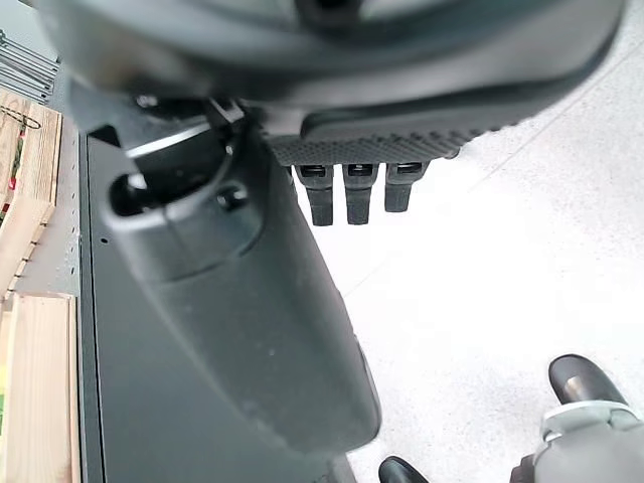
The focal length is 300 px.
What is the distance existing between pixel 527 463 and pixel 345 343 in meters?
0.283

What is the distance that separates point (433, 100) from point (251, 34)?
0.101ft

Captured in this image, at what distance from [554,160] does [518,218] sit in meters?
0.105

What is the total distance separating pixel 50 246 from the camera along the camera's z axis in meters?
0.632

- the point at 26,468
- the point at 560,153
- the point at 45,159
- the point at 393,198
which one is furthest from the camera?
the point at 45,159

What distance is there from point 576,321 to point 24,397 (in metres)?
0.740

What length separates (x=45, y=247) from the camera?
654mm

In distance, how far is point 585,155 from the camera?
0.462 metres

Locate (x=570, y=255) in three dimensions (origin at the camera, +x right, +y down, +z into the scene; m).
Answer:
(0.376, 0.008, 0.455)

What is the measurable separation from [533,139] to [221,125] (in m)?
0.611

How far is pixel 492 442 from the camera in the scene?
0.471 meters

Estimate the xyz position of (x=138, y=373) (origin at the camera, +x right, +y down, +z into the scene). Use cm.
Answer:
(-26.0, 17.8, 43.5)

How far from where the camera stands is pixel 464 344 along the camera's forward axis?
0.514 m

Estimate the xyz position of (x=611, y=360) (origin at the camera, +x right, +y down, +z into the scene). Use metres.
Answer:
(0.403, 0.153, 0.413)

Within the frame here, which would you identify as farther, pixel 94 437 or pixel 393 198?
pixel 94 437

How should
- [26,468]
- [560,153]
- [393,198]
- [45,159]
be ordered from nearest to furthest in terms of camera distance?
[393,198]
[26,468]
[560,153]
[45,159]

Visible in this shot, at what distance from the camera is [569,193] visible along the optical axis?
0.466m

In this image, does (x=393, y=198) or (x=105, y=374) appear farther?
(x=105, y=374)

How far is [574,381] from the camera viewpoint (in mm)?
414

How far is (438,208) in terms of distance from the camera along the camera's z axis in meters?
0.578

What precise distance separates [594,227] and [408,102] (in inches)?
21.63

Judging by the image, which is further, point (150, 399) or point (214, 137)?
point (150, 399)

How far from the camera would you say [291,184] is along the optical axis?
0.067 metres
